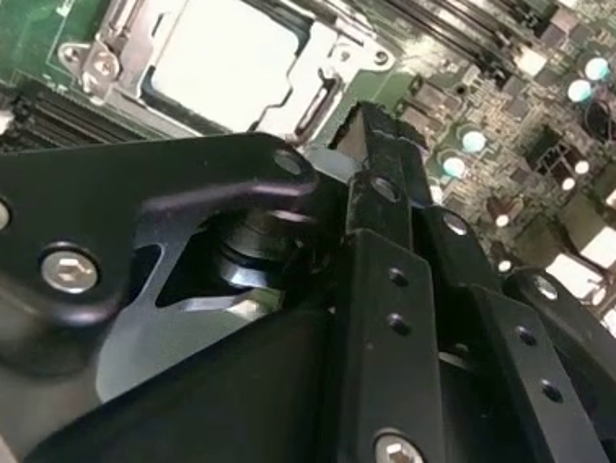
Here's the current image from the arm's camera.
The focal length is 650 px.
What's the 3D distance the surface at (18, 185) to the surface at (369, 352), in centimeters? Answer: about 4.5 centimeters
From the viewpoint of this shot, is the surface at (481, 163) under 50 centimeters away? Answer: yes
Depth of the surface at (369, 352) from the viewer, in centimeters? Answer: about 7.5 centimeters
